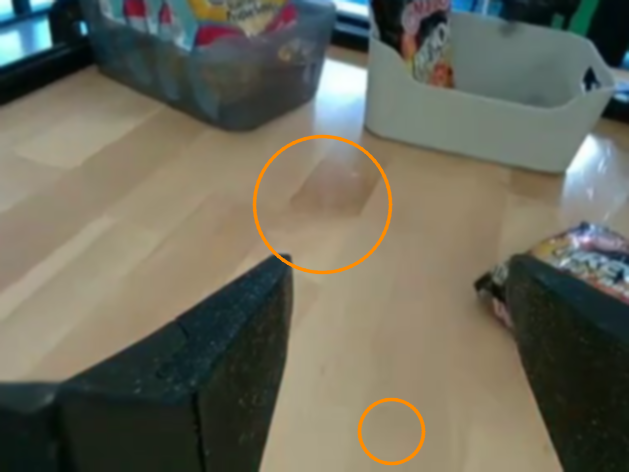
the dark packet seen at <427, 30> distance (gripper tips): 0.371m
